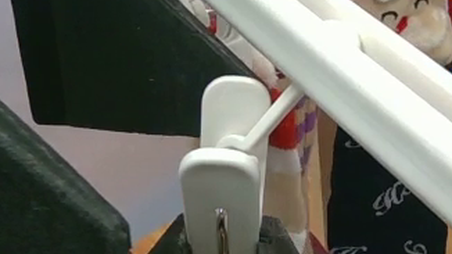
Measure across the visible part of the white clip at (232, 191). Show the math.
Real size ≈ 1.7 cm
Endpoints: (180, 181), (262, 198)
Size in pixels = √((262 − 180)² + (198 − 181)²) = 84 px
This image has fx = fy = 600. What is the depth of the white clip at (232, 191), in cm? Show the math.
Depth = focal length × real size ÷ size in pixels = 600 × 1.7 ÷ 84 = 12.1 cm
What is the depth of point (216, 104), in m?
0.129
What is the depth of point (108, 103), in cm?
17.0
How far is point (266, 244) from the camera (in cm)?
12.2
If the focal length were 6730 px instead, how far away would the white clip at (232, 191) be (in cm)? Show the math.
Depth = focal length × real size ÷ size in pixels = 6730 × 1.7 ÷ 84 = 136.2 cm
